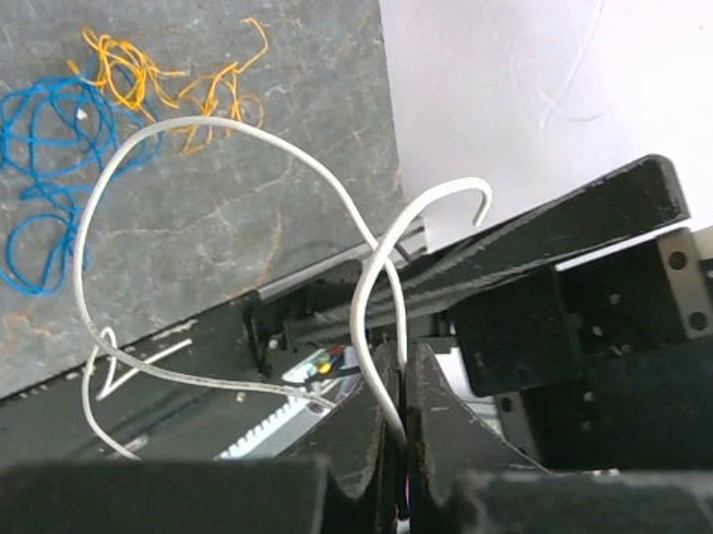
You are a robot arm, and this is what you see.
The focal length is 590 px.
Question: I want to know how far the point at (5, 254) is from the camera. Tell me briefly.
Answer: Somewhere near 13.4 inches.

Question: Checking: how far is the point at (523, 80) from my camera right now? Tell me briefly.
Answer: I'd say 28.8 inches.

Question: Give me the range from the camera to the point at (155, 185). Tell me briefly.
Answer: Roughly 17.0 inches.

